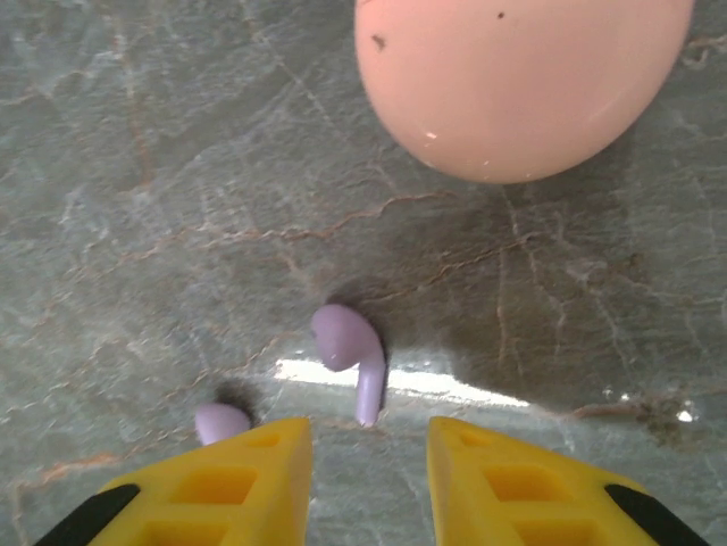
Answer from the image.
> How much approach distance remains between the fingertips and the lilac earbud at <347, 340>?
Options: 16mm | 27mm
16mm
